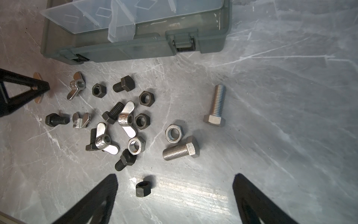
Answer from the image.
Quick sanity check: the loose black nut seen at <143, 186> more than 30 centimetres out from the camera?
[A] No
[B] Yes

A

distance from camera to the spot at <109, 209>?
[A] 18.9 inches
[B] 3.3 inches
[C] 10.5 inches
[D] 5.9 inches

B

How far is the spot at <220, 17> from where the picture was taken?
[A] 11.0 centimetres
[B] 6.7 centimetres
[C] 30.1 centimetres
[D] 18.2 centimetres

D

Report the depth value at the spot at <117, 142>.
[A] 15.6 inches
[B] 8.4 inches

B

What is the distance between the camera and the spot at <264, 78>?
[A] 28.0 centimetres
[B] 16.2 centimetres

B

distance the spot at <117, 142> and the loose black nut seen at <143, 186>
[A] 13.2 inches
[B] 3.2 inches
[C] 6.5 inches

B

